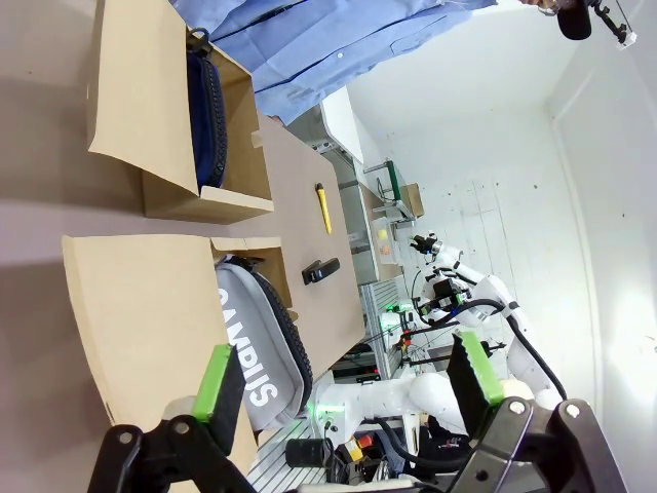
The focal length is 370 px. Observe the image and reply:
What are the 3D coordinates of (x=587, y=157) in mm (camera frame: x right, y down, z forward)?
(2926, -1063, 3391)

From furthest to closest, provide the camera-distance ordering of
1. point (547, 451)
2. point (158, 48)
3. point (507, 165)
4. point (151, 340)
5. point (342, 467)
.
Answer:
point (507, 165), point (342, 467), point (158, 48), point (151, 340), point (547, 451)

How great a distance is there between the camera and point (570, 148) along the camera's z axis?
3711 millimetres

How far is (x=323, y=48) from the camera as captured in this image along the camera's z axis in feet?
2.303

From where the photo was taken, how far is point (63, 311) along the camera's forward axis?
28.1 centimetres

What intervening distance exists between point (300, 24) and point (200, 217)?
0.445 m

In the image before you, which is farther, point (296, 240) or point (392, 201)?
point (392, 201)

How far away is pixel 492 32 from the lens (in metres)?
2.604

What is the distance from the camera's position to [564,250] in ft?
12.912

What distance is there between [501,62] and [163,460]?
12.851 ft

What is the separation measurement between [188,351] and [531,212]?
180.90 inches

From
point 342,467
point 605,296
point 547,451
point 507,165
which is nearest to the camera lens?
point 547,451

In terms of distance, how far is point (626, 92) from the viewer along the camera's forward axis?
238.3 cm

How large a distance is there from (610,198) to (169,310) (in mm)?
4249

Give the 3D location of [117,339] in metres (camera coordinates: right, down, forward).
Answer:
(-0.144, 0.060, 0.222)

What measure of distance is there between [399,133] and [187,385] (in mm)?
4571

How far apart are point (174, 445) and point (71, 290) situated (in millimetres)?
167

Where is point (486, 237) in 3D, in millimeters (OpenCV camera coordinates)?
(1913, -172, 4242)

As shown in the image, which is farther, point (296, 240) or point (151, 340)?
point (296, 240)

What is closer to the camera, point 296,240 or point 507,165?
point 296,240

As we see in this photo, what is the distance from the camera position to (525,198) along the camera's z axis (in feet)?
13.332

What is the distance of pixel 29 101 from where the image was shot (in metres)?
0.259

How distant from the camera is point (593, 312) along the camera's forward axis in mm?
3737
